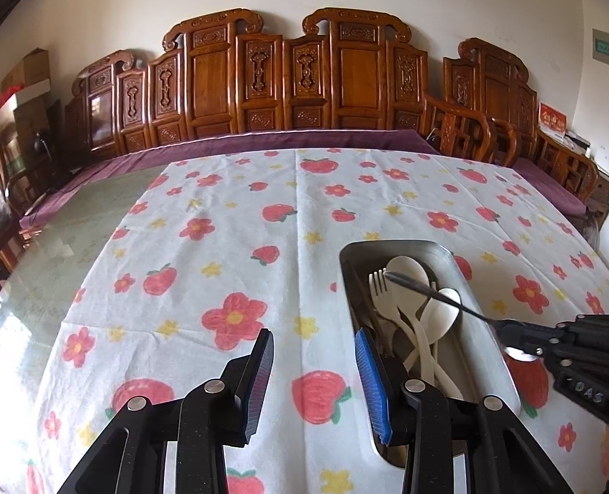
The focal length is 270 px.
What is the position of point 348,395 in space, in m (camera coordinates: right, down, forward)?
(0.037, 0.125, 0.198)

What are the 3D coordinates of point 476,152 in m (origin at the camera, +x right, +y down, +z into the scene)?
(0.605, -0.353, 0.764)

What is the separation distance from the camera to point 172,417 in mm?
62

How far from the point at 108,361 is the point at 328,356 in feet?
0.786

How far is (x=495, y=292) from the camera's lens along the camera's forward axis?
0.903 ft

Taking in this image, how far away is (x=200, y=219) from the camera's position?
405mm

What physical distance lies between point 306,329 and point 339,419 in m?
0.095

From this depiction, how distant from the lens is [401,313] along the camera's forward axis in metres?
0.245

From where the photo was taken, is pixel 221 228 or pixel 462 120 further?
pixel 462 120

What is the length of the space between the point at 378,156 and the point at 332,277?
41.7 cm

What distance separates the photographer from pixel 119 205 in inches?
18.85

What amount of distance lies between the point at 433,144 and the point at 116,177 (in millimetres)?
1225

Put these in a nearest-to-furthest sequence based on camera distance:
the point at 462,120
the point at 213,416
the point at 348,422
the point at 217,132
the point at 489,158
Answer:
the point at 213,416
the point at 348,422
the point at 489,158
the point at 462,120
the point at 217,132

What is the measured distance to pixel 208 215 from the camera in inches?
16.32

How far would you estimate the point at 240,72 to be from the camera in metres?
1.050

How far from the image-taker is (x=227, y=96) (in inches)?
43.39

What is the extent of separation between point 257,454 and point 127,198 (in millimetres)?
564

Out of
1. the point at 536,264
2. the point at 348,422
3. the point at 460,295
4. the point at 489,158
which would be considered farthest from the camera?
the point at 489,158

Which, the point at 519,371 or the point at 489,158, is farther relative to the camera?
the point at 489,158

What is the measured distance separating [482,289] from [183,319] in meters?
0.359

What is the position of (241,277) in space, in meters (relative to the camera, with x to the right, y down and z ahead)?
(-0.074, 0.036, 0.307)

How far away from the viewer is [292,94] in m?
1.107

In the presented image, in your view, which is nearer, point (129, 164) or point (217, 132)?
point (129, 164)
